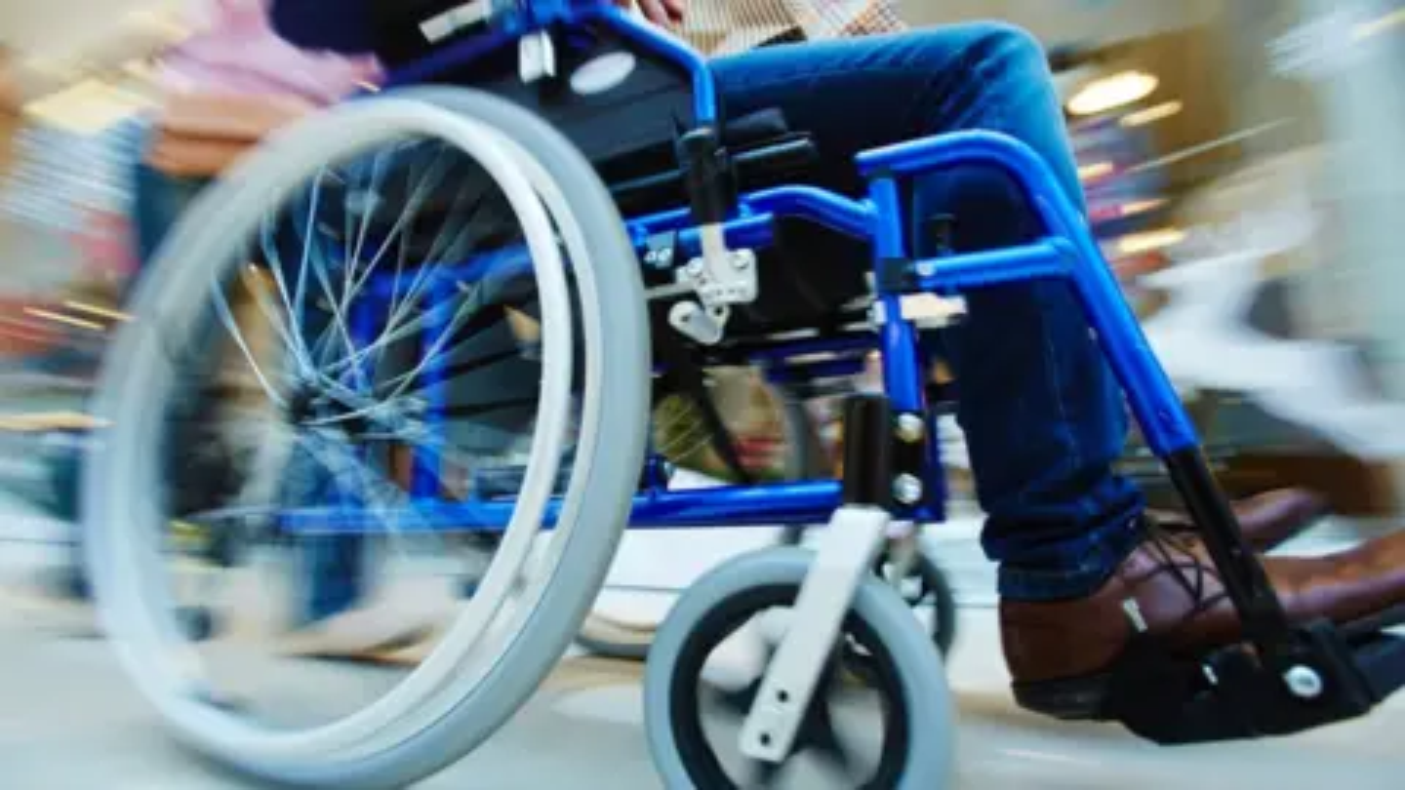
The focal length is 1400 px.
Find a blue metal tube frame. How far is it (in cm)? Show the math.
Pixel: (847, 220)
Edges: (285, 519), (1119, 291)
Span in the image = √((1119 − 285)² + (519 − 291)²) = 865 px
Actual span ≈ 62.9 cm
Distance from the camera = focal length × actual span ÷ span in the image = 1400 × 62.9 ÷ 865 = 101.8 cm
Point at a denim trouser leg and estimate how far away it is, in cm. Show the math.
Pixel: (1008, 329)
Edges: (885, 36), (1102, 580)
Span in the image = √((1102 − 885)² + (580 − 36)²) = 586 px
Actual span ≈ 45.6 cm
Distance from the camera = focal length × actual span ÷ span in the image = 1400 × 45.6 ÷ 586 = 108.9 cm
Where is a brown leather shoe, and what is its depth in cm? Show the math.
Pixel: (1263, 516)
Edges: (1157, 522), (1327, 510)
Span in the image = √((1327 − 1157)² + (522 − 510)²) = 170 px
Actual span ≈ 15.0 cm
Distance from the camera = focal length × actual span ÷ span in the image = 1400 × 15.0 ÷ 170 = 123.5 cm
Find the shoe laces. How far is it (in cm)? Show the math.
Pixel: (1184, 566)
Edges: (1148, 519), (1213, 607)
Span in the image = √((1213 − 1148)² + (607 − 519)²) = 109 px
Actual span ≈ 8.2 cm
Distance from the camera = focal length × actual span ÷ span in the image = 1400 × 8.2 ÷ 109 = 105.3 cm
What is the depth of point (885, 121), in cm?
113.8
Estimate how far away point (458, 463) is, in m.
1.251
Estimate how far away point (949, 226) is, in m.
1.064
